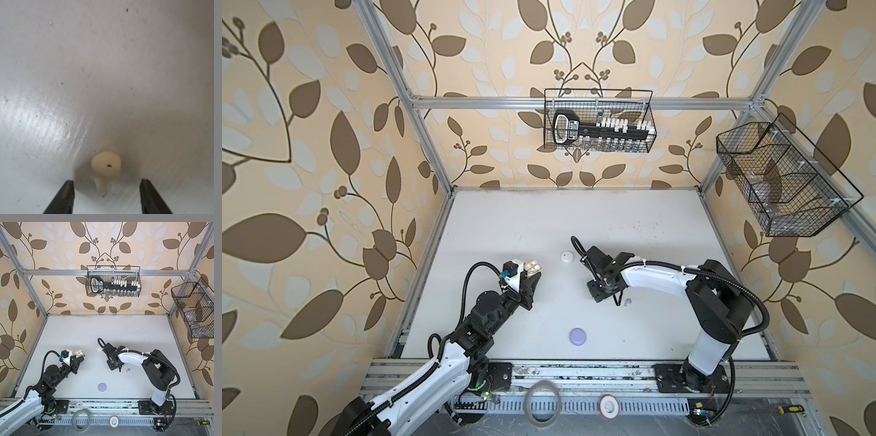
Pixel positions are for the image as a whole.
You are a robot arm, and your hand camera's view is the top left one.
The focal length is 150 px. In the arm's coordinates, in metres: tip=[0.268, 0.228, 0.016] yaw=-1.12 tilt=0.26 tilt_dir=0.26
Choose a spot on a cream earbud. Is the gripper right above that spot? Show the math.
Cream earbud: at (106, 167)
Where the gripper would land: (105, 184)
Gap right in the image ≈ 0.001 m
Gap up in the image ≈ 0.012 m
Image right, in the arm's axes = (cos(yaw), sin(yaw)) = (cos(-1.12), sin(-1.12)) = (0.436, -0.900)
Image up, in the arm's axes = (-sin(yaw), cos(yaw)) = (0.900, 0.436)
Move = gap right · image right + gap up · image up = 0.001 · (0.436, -0.900) + 0.012 · (0.900, 0.436) = (0.011, 0.004) m
Target = tip + move = (0.268, 0.228) + (0.011, 0.004) = (0.279, 0.232) m
Length of the move = √(0.011² + 0.004²) = 0.012 m
Lined up (within 0.02 m)? 0.012 < 0.02, so yes
